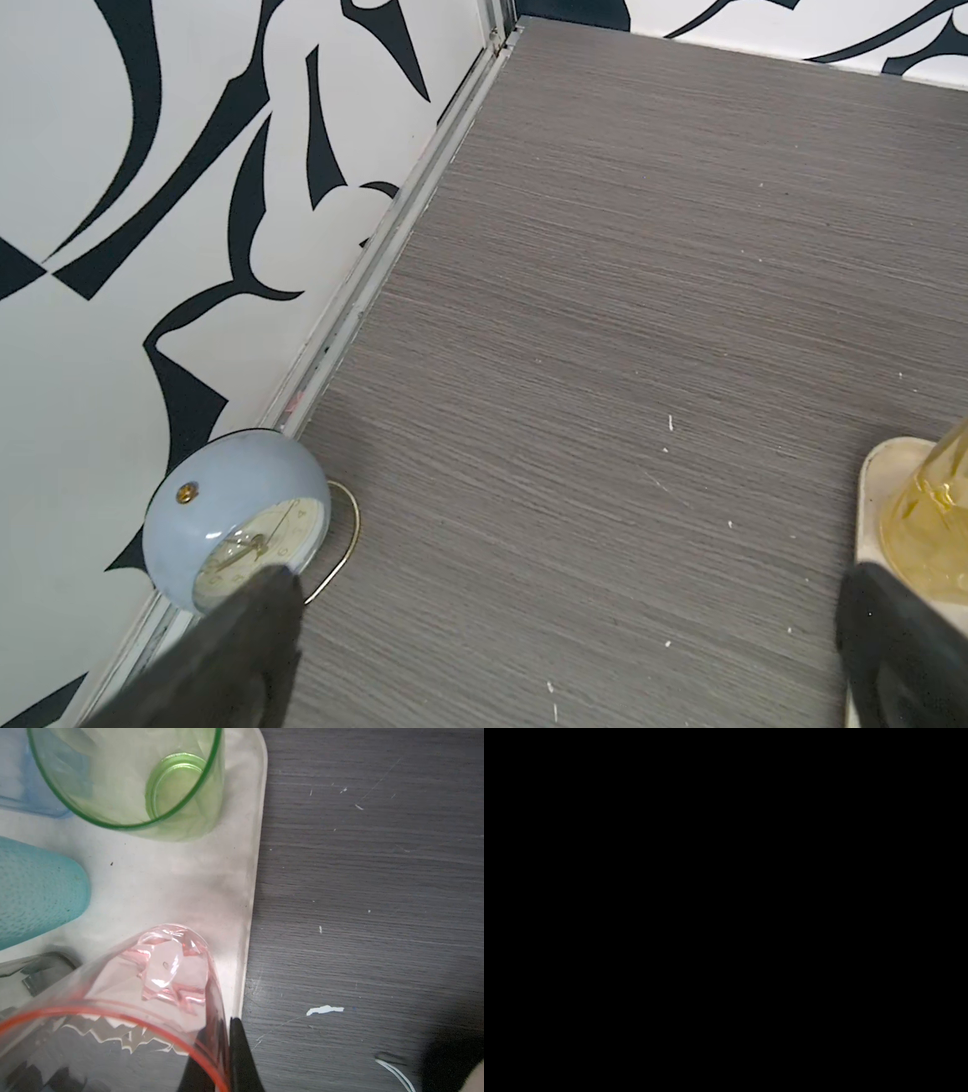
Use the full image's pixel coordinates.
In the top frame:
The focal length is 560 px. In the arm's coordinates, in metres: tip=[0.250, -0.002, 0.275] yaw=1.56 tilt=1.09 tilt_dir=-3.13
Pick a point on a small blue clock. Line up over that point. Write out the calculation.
Small blue clock: pixel (236, 528)
Where the gripper would land: (578, 676)
Gap right in the picture ~ -0.166 m
Gap up in the picture ~ 0.054 m
Picture right, in the arm's axes = (cos(yaw), sin(yaw)) = (cos(1.56), sin(1.56)) = (0.011, 1.000)
Picture up, in the arm's axes = (-sin(yaw), cos(yaw)) = (-1.000, 0.011)
Move = gap right * picture right + gap up * picture up = -0.166 * (0.011, 1.000) + 0.054 * (-1.000, 0.011) = (-0.056, -0.165) m
Goal = tip + move = (0.250, -0.002) + (-0.056, -0.165) = (0.194, -0.167) m
Distance to move = sqrt((-0.056)**2 + (-0.165)**2) = 0.174 m
Already lined up (within 0.02 m)? 0.174 >= 0.02, so no
